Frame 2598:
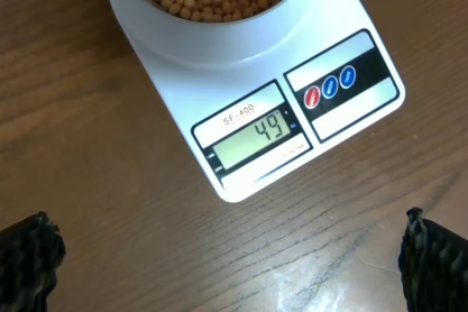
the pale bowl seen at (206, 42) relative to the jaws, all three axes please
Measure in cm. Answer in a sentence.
For the jaws to reach the pale bowl seen at (206, 42), they need to travel 1.4 centimetres left, 1.5 centimetres up and 13.7 centimetres forward.
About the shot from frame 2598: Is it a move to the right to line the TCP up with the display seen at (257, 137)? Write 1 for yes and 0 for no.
1
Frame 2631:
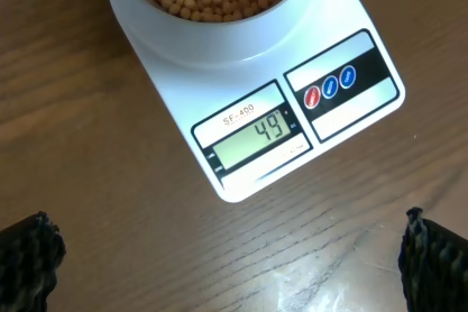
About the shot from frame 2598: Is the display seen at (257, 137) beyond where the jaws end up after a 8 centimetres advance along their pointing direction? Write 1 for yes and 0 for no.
1
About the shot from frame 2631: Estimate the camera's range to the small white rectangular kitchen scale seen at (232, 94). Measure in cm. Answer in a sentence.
Seen from the camera, the small white rectangular kitchen scale seen at (232, 94) lies at a depth of 24.6 centimetres.
